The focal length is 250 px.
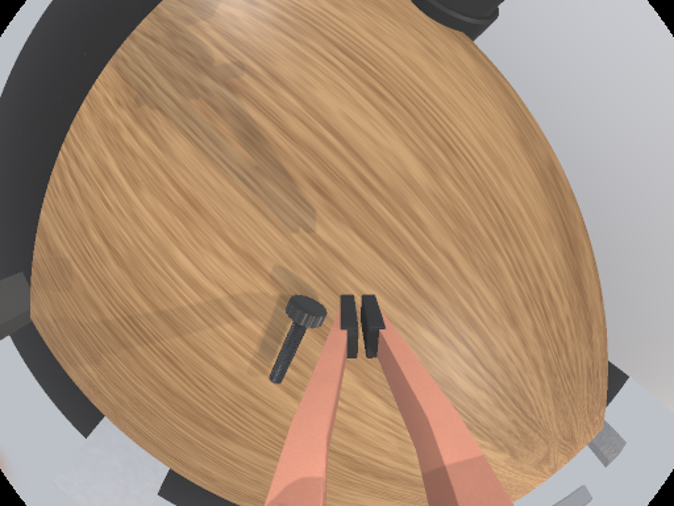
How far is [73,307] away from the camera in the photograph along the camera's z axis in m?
0.190

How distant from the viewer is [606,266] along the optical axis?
1.187 ft

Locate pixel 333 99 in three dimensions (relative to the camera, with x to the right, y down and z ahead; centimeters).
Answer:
(-0.2, -11.0, 15.5)

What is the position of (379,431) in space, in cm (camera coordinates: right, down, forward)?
(4.8, 19.9, 22.6)

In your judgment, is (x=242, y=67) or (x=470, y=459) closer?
(x=470, y=459)

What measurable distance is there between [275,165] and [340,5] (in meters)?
0.153

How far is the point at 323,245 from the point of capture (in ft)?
0.586

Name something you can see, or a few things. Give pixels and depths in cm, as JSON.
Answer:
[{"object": "bolt", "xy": [303, 315], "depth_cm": 15.9}]

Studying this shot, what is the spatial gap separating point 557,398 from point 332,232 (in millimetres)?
444

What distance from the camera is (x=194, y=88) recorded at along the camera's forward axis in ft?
0.486

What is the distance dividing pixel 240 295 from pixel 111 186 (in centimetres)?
17.0

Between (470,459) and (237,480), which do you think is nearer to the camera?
(470,459)

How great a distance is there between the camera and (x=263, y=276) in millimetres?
183

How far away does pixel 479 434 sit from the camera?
240 millimetres

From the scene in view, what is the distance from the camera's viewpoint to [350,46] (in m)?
0.145

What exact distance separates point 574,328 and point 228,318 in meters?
0.404

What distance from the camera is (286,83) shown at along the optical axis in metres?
0.151

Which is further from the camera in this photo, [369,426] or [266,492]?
[266,492]
